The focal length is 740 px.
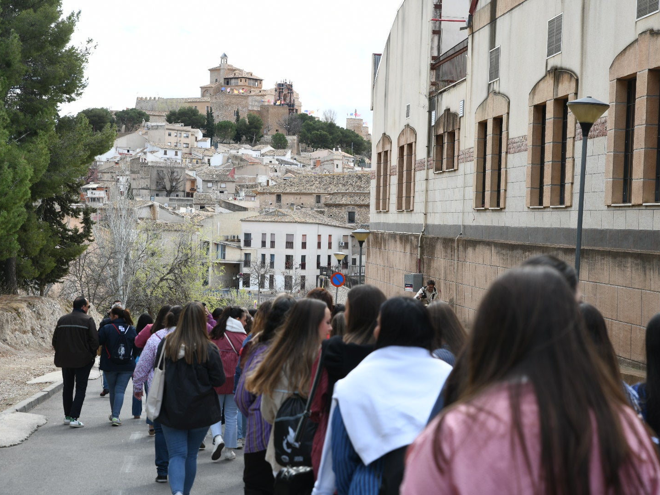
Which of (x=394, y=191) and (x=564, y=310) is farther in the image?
(x=394, y=191)

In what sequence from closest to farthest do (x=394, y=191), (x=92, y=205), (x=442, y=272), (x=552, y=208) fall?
(x=552, y=208) < (x=442, y=272) < (x=394, y=191) < (x=92, y=205)

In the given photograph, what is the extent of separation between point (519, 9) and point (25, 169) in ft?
41.1

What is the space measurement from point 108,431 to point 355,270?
54982 millimetres

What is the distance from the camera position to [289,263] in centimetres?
7045

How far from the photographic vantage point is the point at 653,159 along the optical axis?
36.2 ft

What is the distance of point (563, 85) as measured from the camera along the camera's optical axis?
44.7ft

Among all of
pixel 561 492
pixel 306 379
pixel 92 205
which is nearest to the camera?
pixel 561 492

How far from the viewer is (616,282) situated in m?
11.6

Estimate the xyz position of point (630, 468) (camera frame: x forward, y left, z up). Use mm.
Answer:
(1995, -815, -600)

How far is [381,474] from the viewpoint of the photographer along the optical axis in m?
3.24

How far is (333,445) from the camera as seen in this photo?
11.1 ft

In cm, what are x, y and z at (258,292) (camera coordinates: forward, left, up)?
(6675, 645, -406)

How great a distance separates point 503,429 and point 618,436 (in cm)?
32

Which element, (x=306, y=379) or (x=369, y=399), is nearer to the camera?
(x=369, y=399)

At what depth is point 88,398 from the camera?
1371cm

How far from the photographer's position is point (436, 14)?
2143 centimetres

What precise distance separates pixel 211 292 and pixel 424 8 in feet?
113

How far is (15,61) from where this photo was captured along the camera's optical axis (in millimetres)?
20723

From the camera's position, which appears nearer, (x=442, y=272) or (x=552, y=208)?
(x=552, y=208)

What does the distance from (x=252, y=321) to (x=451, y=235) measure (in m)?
11.1

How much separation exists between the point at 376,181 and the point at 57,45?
11.8 meters

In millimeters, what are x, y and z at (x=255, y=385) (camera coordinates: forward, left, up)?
(4885, 493, -906)
